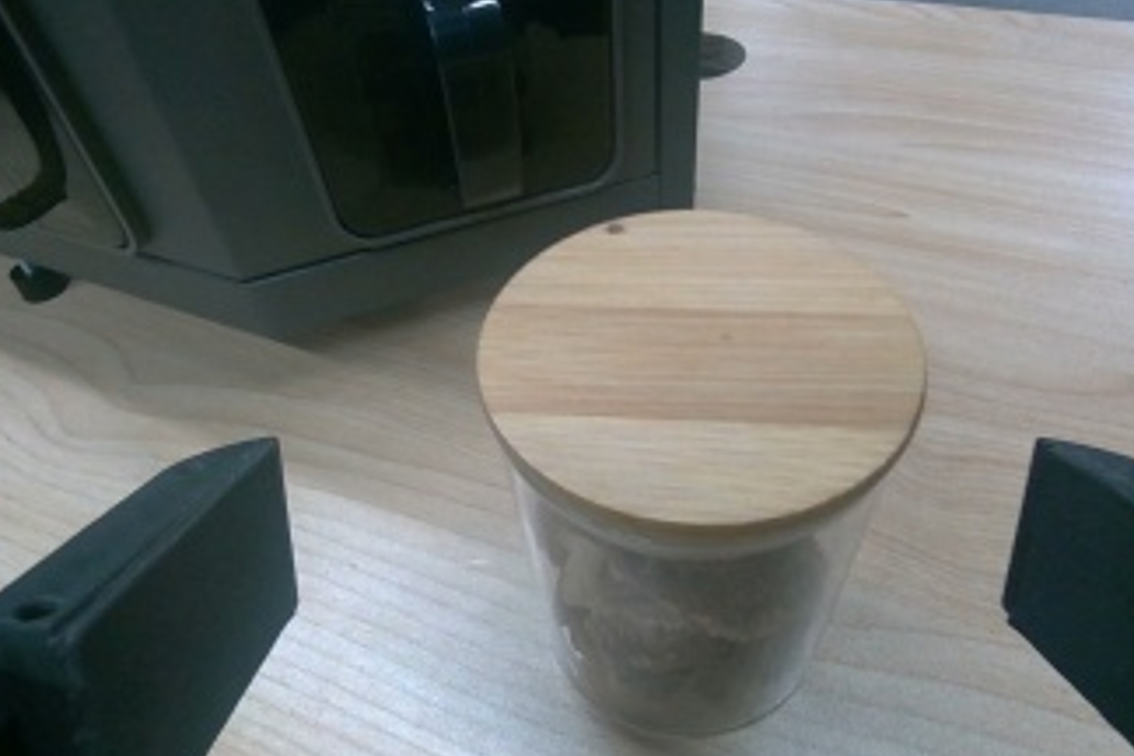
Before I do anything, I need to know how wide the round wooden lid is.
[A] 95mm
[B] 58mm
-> B
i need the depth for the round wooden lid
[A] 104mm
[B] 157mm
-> A
